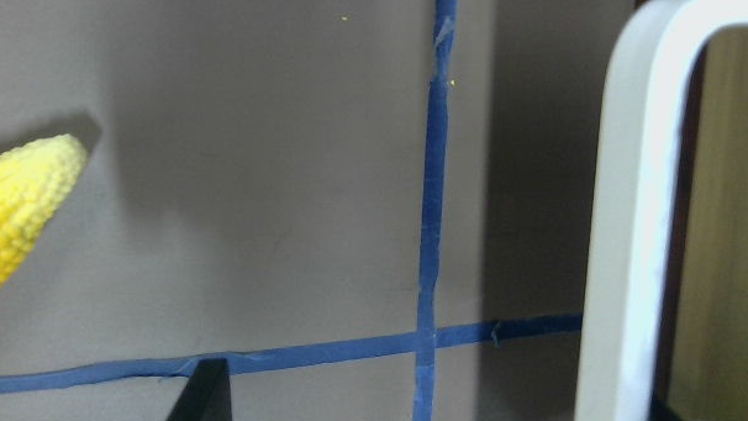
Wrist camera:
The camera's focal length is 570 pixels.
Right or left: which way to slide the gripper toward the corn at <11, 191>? left
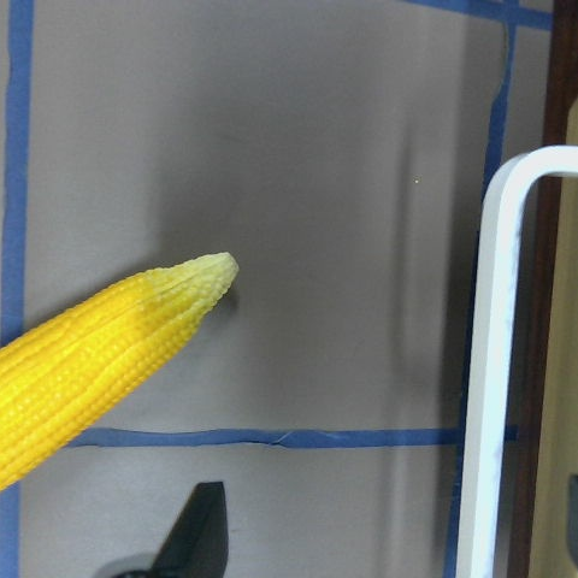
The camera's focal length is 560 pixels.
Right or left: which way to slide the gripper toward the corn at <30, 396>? left
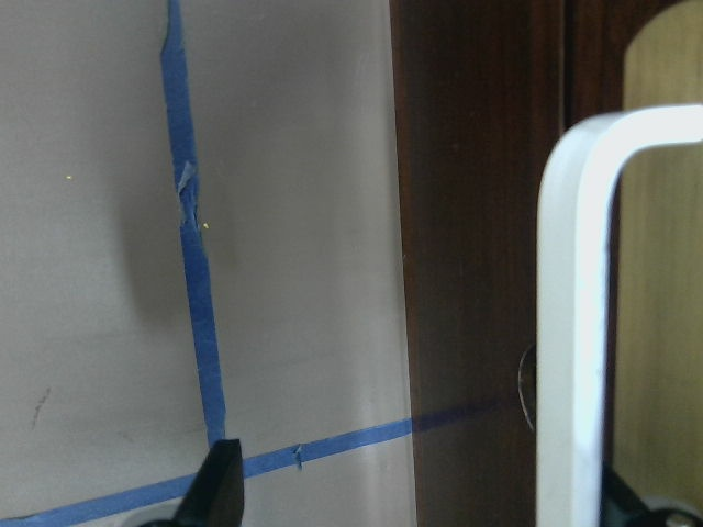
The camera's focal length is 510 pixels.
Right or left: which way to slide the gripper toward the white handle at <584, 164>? right
